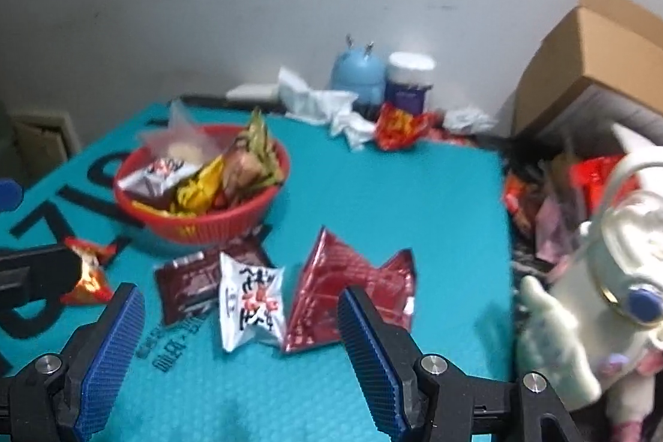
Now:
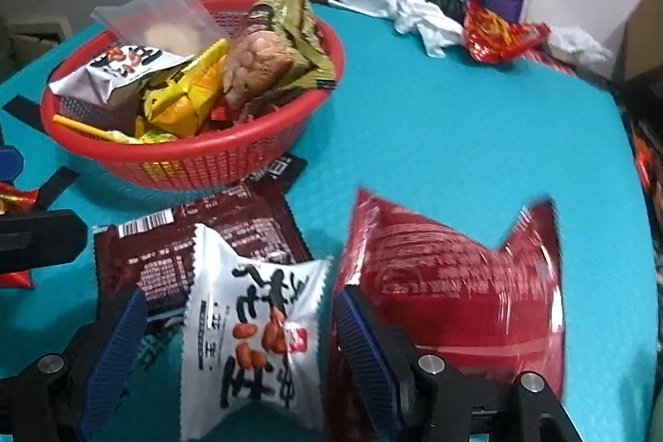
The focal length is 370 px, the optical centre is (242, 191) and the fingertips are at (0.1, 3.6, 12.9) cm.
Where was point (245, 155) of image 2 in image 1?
[236, 223]
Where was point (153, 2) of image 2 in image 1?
[174, 130]
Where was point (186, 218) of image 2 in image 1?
[210, 255]
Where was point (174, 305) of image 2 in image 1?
[209, 297]
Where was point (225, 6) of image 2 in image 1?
[218, 131]
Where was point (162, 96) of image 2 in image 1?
[189, 191]
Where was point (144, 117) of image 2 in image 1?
[177, 203]
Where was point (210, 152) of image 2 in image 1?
[216, 222]
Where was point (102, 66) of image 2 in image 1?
[152, 173]
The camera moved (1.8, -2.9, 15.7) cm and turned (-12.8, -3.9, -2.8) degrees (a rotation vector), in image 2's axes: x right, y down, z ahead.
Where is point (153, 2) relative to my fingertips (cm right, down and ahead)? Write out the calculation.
Match in image 1: (174, 130)
Lens distortion: too large to triangulate
Depth ≈ 22.4 cm
Right of the camera ≈ -6.1 cm
Down from the camera ≈ -13.0 cm
Offset = (right, down, depth) - fingertips = (-6.1, -13.0, 22.4) - (0.1, 3.6, 12.9) = (-6.2, -16.6, 9.5) cm
Would the fingertips close on that exact spot? no
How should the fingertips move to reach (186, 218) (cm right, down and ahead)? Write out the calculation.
Match in image 1: (210, 255)
Lens distortion: small
With the camera's turn undone = (210, 255) rotated by (12.8, 3.9, 2.8) degrees = (235, 171)
Disparity in x = 235 - 186 = 49 px
Pixels from centre = 235 - 242 = -7 px
Depth = (focal length * move right - pixels from centre * move ahead) / disparity = (370 * 1.8 - (-7) * 15.7) / 49 = (666 - (-109.9)) / 49 = 775.9 / 49 = 15.8 cm
Right of the camera = (x - centre x) * depth / focal length = (186 - 242) * 15.8 / 370 = -2.4 cm
Down from the camera = (y - centre y) * depth / focal length = (218 - 191) * 15.8 / 370 = 1.2 cm
Offset = (right, down, depth) - fingertips = (-2.4, 1.2, 15.8) - (0.1, 3.6, 12.9) = (-2.5, -2.4, 2.9) cm
Would the fingertips close on that exact spot? no
